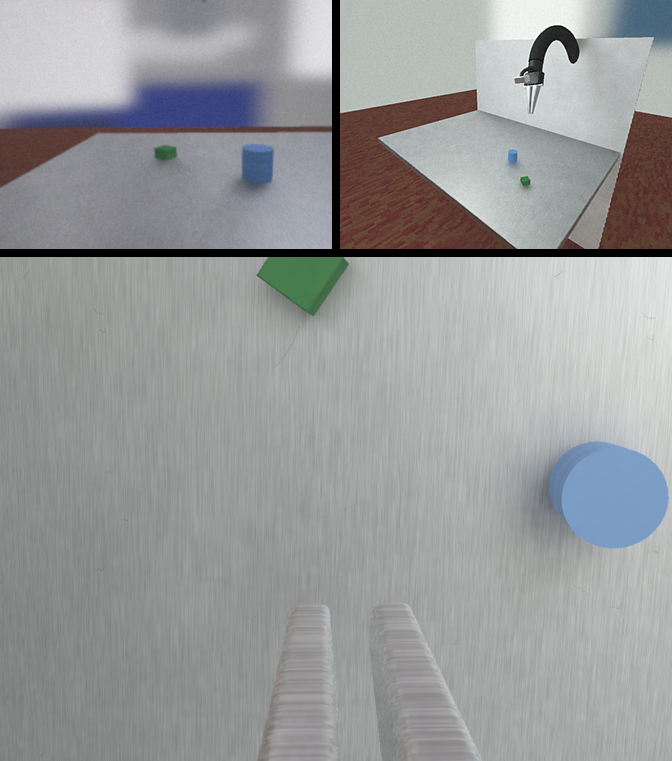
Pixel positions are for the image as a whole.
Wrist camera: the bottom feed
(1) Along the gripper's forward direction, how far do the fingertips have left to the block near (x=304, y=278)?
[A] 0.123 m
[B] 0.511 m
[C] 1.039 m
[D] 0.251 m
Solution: [D] 0.251 m
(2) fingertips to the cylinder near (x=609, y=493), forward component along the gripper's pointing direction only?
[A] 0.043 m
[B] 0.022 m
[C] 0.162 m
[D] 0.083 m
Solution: [C] 0.162 m
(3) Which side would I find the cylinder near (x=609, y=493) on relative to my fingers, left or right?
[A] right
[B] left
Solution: [A] right
